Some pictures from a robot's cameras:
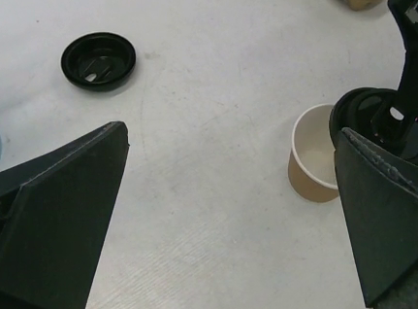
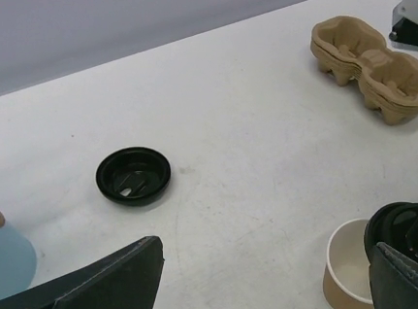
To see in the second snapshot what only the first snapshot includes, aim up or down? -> down
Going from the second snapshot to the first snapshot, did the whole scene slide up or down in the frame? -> up
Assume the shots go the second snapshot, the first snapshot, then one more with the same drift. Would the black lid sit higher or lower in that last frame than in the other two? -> higher
